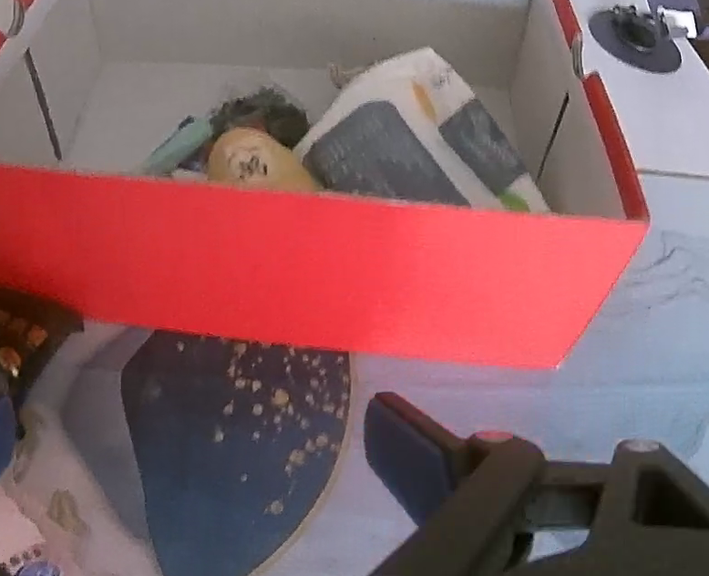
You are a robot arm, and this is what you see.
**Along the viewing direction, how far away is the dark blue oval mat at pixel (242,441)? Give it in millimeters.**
It's roughly 281 mm from the lens.

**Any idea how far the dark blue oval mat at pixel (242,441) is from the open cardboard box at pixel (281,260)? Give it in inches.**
Roughly 3.3 in in a straight line.

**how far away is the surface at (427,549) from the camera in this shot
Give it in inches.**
Depth: 2.7 in.

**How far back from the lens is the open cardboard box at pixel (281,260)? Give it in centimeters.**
It's roughly 24.9 cm from the lens.

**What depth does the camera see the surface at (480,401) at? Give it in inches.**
Close to 12.0 in.

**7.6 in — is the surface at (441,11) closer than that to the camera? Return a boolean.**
false

